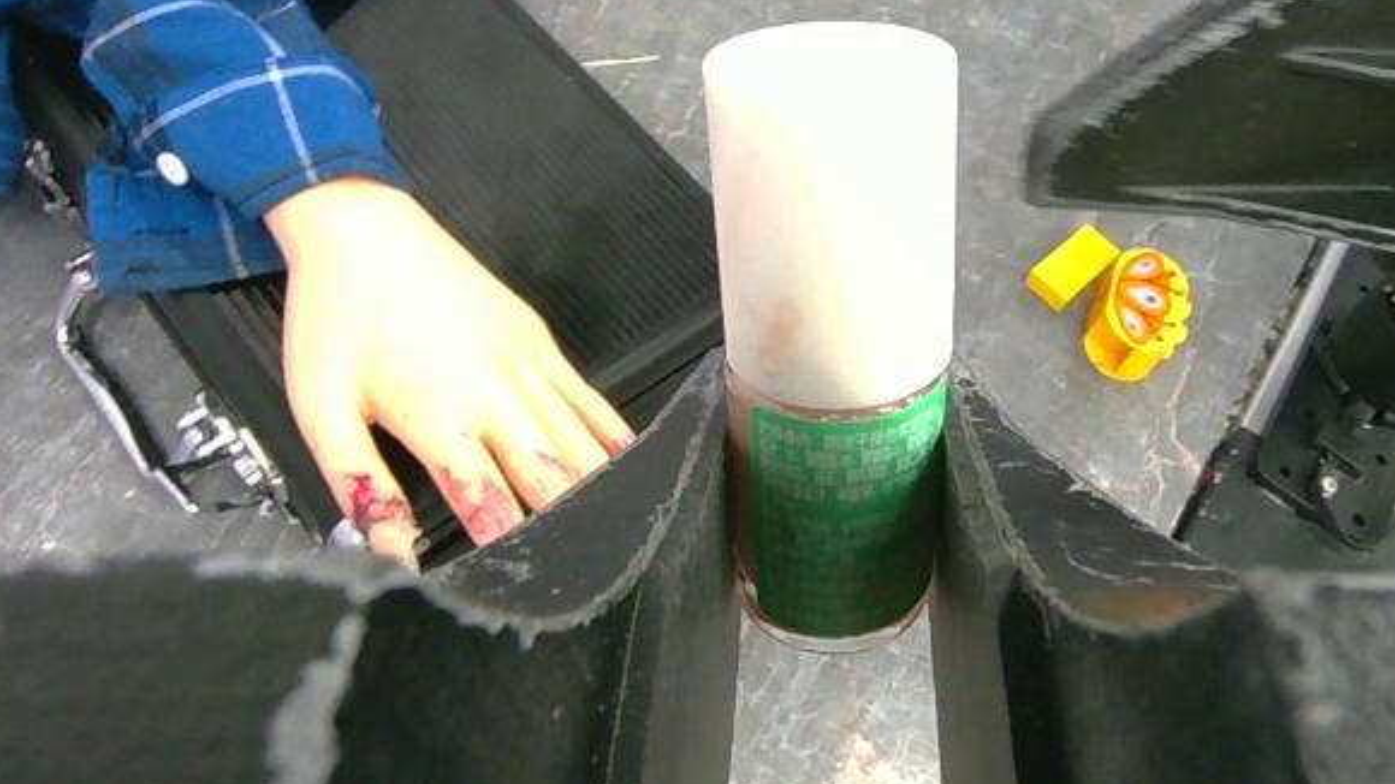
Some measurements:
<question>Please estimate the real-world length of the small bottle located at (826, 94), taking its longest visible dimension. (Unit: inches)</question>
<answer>Best guess, 2.6 inches.</answer>
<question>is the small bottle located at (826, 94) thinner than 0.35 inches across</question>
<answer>Nope.</answer>
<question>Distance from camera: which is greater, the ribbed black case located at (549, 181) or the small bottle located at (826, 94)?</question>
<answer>The ribbed black case, I'd say.</answer>
